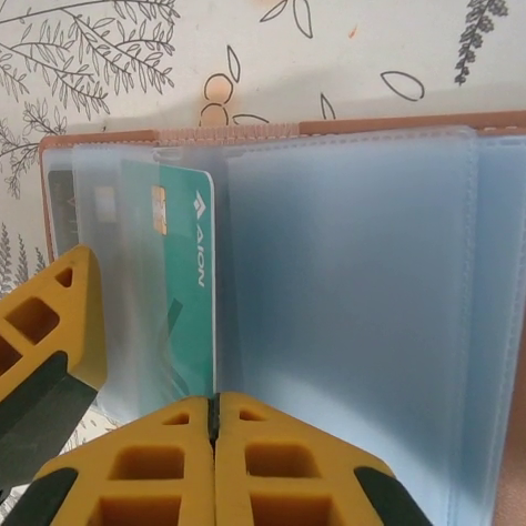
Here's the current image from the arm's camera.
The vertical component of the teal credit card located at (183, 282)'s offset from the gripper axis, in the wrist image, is 18 mm up.
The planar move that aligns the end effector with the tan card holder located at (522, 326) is 58 mm right and 25 mm up.
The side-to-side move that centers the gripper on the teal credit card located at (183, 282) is 8 mm left.
